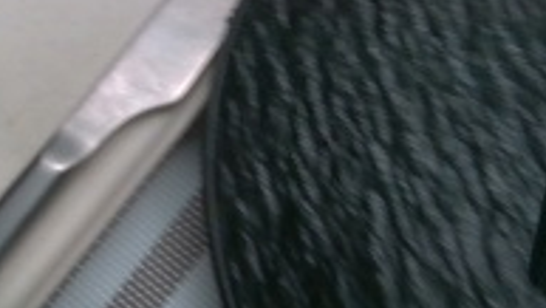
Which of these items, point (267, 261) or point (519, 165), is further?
point (519, 165)

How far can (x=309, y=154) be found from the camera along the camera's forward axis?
5.87 inches

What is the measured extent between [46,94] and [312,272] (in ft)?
0.281

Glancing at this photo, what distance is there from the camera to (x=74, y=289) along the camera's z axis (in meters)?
0.152

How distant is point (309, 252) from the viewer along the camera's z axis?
14.3 centimetres

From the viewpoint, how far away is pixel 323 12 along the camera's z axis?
0.158 m

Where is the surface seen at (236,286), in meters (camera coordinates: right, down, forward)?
(-0.008, 0.029, 0.135)

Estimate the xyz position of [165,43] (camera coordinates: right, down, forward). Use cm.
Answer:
(-3.0, -3.1, 16.9)

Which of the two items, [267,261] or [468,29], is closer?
[267,261]

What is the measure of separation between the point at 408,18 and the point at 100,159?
0.289ft

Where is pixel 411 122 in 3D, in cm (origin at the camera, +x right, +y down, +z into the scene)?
(3.3, -0.8, 15.7)

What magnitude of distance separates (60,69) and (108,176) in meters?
0.035

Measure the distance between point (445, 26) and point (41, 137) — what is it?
0.110m

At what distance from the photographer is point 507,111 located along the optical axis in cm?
16.3

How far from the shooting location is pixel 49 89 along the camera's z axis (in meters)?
0.164

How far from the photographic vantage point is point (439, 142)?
0.158 meters

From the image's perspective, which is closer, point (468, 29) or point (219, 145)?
point (219, 145)

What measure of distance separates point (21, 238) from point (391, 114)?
98mm

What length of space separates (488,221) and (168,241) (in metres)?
0.077

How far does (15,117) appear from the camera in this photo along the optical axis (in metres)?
0.160

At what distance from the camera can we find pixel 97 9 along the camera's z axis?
0.172 m
